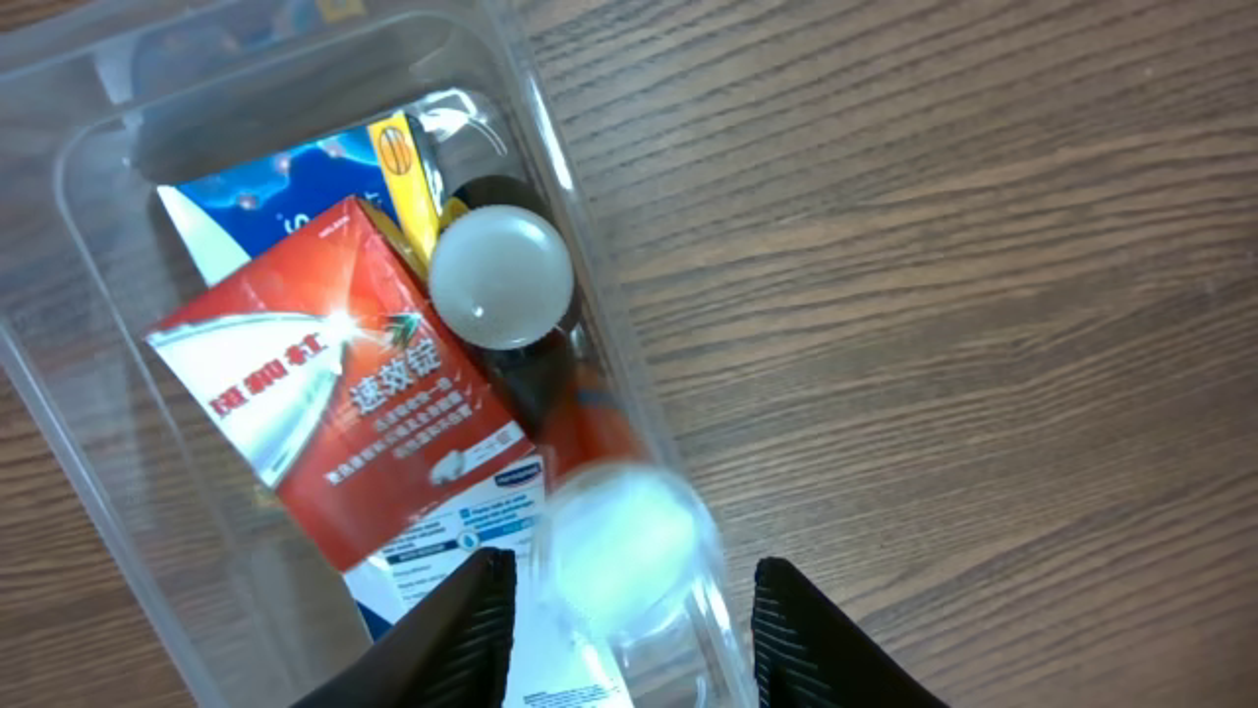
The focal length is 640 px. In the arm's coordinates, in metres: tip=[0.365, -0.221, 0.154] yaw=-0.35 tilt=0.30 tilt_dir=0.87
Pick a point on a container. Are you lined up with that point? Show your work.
Container: pixel (160, 91)
Where the gripper would land: (584, 371)
Offset right in the picture ≈ -0.149 m
Offset up in the picture ≈ 0.101 m
Picture right, in the arm's axes = (cos(yaw), sin(yaw)) = (cos(-0.35), sin(-0.35)) = (0.939, -0.343)
Picture up, in the arm's axes = (-sin(yaw), cos(yaw)) = (0.343, 0.939)
Move = offset right · picture right + offset up · picture up = -0.149 · (0.939, -0.343) + 0.101 · (0.343, 0.939) = (-0.105, 0.146) m
Target = tip + move = (0.365, -0.221) + (-0.105, 0.146) = (0.260, -0.075) m
Length of the move = √((-0.105)² + 0.146²) = 0.180 m
Lined up (within 0.02 m)? 0.180 ≥ 0.02, so no
